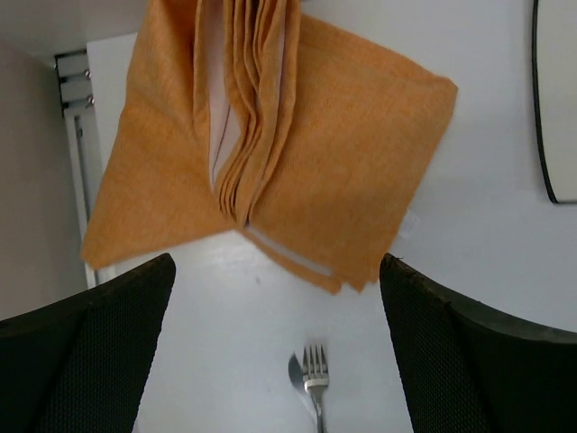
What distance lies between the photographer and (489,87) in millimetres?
346

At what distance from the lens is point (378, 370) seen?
0.36 meters

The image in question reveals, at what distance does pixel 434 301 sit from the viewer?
0.09 m

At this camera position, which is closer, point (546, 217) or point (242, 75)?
point (242, 75)

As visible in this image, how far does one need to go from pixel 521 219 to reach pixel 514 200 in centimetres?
2.0

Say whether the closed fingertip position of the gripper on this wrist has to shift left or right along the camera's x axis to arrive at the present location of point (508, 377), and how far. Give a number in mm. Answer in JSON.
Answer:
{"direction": "right", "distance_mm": 45}

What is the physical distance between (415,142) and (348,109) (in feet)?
0.23

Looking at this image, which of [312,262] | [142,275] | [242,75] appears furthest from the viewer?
[312,262]

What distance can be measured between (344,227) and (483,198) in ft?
0.49

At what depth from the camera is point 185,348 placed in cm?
37.6

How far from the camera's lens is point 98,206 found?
363mm

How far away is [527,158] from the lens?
0.34 metres

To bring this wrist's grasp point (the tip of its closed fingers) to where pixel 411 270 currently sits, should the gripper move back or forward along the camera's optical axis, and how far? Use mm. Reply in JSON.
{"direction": "back", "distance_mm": 28}

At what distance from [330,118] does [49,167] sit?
0.32 meters

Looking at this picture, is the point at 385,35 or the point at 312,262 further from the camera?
the point at 385,35

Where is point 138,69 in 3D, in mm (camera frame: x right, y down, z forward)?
(-134, -134, 313)

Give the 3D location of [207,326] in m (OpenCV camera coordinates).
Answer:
(-0.085, 0.112, 0.374)

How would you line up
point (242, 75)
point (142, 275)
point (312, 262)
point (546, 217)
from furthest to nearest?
1. point (546, 217)
2. point (312, 262)
3. point (242, 75)
4. point (142, 275)

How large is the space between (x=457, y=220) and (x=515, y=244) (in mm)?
60

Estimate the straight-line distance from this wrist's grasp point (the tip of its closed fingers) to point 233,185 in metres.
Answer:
0.14

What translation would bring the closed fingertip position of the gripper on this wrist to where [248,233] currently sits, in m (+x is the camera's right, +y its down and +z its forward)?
(-0.027, -0.006, 0.141)

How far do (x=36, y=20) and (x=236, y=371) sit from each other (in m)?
0.40

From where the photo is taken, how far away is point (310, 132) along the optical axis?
0.30m

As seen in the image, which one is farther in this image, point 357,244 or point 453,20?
point 453,20

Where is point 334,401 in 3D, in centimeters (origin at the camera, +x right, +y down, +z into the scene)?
(4.7, 18.8, 36.4)

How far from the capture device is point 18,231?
0.34 meters

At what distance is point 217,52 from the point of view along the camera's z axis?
267mm
